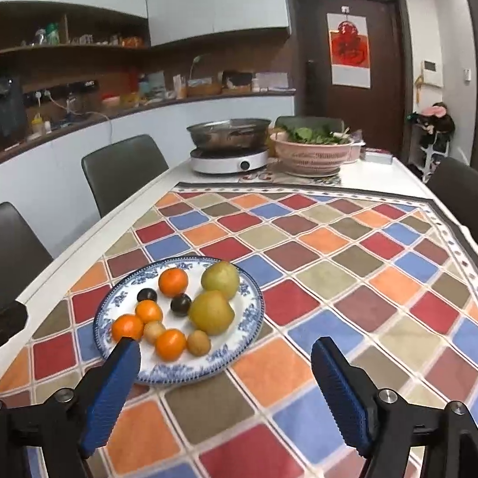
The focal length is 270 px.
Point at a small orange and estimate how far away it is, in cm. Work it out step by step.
Location: (171, 343)
Opposite edges: (160, 334), (181, 354)
Span in pixels = √((181 - 160)² + (354 - 334)²) = 29 px
Actual span ≈ 3.0 cm
Distance from the camera = focal length · actual span / span in pixels = 270 · 3.0 / 29 = 27.9 cm
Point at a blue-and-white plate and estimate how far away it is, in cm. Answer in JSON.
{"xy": [247, 303], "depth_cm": 33.1}
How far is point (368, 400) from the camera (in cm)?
6.9
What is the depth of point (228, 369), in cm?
26.7
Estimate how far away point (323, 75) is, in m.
1.720
